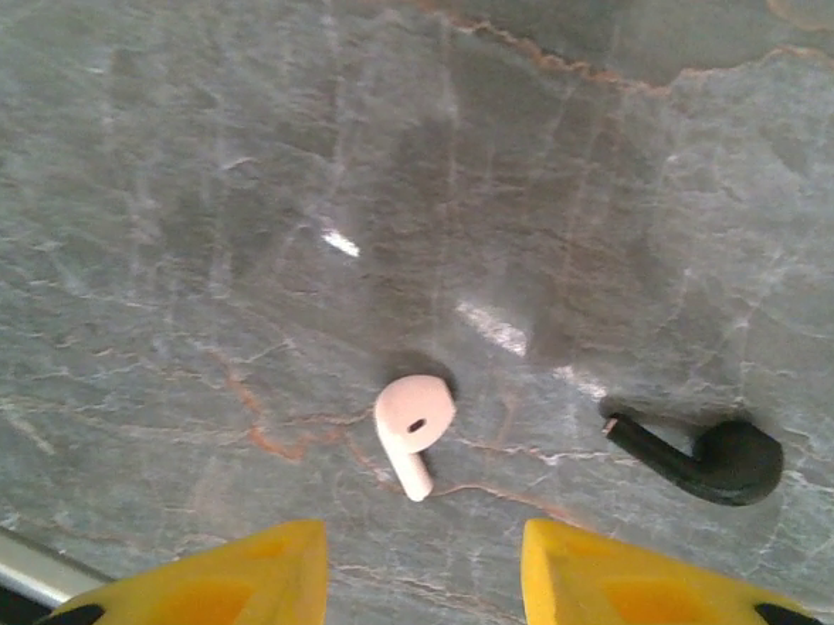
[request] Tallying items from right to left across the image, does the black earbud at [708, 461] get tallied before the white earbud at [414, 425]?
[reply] yes
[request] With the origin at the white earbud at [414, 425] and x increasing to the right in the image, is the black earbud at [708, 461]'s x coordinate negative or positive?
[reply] positive
